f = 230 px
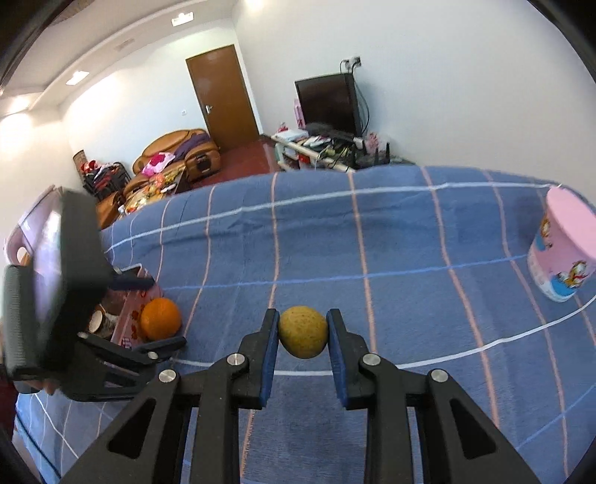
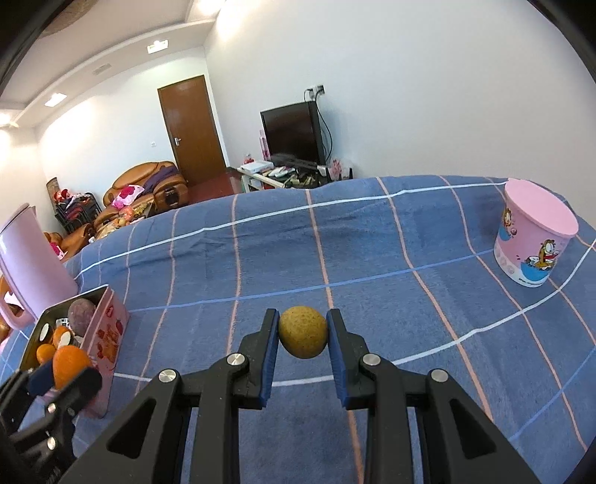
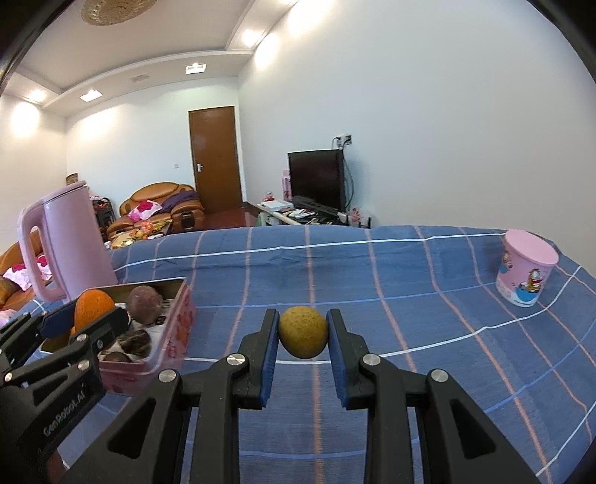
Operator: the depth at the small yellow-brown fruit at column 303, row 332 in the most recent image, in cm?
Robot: 10.4
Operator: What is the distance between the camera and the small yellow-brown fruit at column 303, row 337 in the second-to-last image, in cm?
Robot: 10.3
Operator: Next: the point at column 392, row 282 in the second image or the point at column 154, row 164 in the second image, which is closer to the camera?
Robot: point at column 392, row 282 in the second image
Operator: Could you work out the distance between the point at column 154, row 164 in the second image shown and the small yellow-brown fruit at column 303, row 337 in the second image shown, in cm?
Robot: 398.5
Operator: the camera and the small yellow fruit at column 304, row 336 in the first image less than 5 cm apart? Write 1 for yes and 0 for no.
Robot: 0
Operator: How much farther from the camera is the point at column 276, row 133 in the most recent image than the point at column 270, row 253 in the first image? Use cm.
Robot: 221.4
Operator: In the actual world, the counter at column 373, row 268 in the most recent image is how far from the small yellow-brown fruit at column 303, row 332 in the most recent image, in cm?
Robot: 22.9
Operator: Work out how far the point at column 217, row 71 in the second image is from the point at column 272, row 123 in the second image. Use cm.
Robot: 228.3
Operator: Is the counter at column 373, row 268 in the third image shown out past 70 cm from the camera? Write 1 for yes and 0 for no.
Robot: 0
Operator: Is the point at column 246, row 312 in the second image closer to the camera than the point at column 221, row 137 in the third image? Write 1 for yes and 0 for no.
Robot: 1
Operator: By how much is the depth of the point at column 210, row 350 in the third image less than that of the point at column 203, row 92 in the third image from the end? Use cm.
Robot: 270.0
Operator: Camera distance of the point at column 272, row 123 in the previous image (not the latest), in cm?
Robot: 164.1
